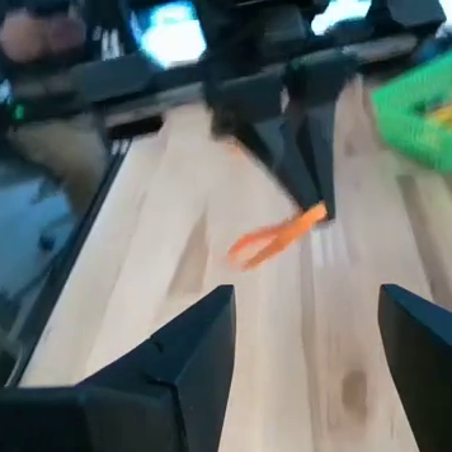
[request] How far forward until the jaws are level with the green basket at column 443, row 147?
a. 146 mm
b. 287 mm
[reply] b
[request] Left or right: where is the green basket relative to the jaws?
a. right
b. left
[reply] a
